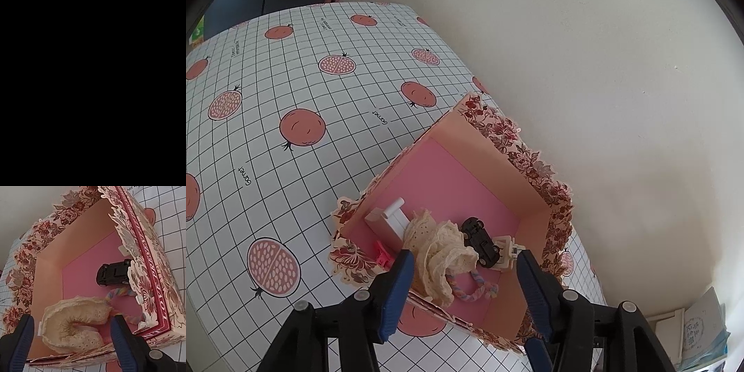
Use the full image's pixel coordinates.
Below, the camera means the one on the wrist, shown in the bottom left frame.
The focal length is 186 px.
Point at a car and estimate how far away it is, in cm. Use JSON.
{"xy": [113, 272], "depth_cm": 27.0}
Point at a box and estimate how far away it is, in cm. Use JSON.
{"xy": [163, 292], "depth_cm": 15.0}
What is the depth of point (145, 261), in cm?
15.8
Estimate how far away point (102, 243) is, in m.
0.359
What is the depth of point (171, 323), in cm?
13.3
